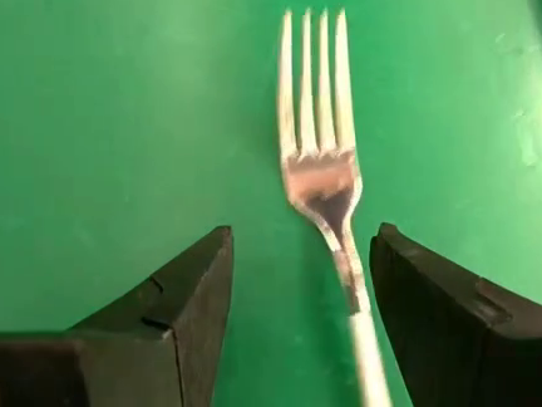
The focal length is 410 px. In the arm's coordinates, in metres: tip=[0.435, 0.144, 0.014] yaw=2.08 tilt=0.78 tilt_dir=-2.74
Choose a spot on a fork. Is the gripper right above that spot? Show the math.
Fork: pixel (321, 170)
Going straight down, the gripper lands at: (303, 258)
Error right in the picture ≈ 0.006 m
Error up in the picture ≈ 0.029 m
Picture right, in the arm's axes = (cos(yaw), sin(yaw)) = (cos(2.08), sin(2.08)) = (-0.487, 0.873)
Picture up, in the arm's axes = (-sin(yaw), cos(yaw)) = (-0.873, -0.487)
Move = error right × picture right + error up × picture up = 0.006 × (-0.487, 0.873) + 0.029 × (-0.873, -0.487) = (-0.028, -0.009) m
New position = tip + move = (0.435, 0.144) + (-0.028, -0.009) = (0.407, 0.135) m
Length of the move = √((-0.028)² + (-0.009)²) = 0.029 m
Lined up (within 0.02 m)? 0.029 ≥ 0.02, so no
